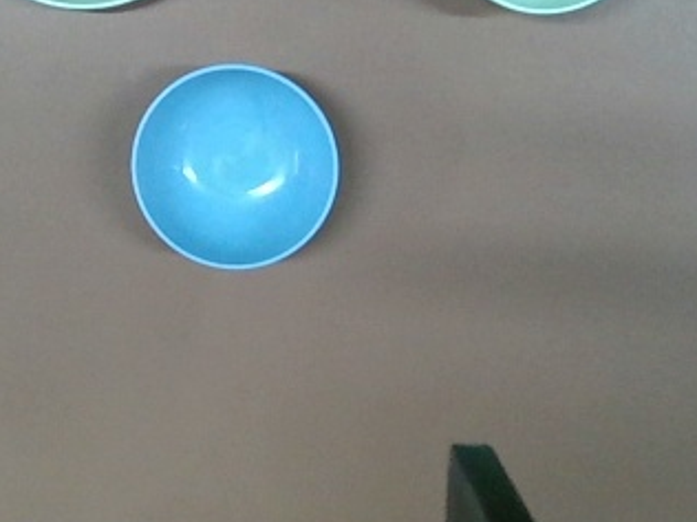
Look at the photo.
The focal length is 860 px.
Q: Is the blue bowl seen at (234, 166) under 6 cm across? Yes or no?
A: No
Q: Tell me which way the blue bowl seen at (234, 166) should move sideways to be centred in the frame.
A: right
